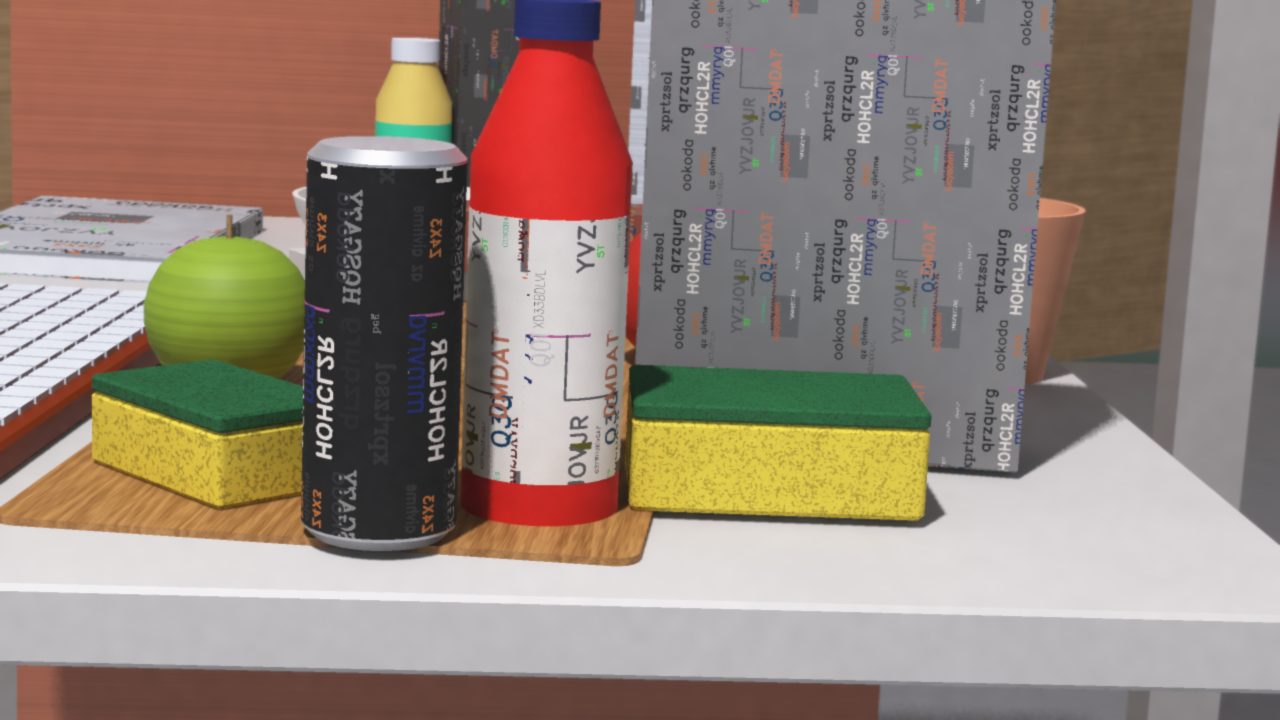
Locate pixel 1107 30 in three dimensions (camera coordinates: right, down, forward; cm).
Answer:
(116.8, -82.3, 564.0)

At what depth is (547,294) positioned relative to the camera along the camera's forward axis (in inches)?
30.60

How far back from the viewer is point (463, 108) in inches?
56.02

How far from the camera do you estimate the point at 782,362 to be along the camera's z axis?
0.905 m

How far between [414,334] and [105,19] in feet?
2.943

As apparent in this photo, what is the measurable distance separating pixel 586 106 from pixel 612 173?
0.025 meters

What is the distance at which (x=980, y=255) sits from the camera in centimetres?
88.7

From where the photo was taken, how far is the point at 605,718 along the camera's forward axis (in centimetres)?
168.0

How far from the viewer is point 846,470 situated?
818 mm

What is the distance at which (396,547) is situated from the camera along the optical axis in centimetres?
75.5

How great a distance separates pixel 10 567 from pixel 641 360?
28.2cm

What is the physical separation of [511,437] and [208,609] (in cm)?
12.9

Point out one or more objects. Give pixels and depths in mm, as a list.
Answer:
- sponge (775, 443): 815 mm
- bottle (547, 283): 777 mm

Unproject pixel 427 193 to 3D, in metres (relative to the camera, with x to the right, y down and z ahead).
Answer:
(-0.069, -0.054, 0.732)

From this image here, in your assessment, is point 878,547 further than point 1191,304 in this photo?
No

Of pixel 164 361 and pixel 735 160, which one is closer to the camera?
pixel 735 160

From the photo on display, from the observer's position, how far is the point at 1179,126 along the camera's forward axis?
588.1 cm
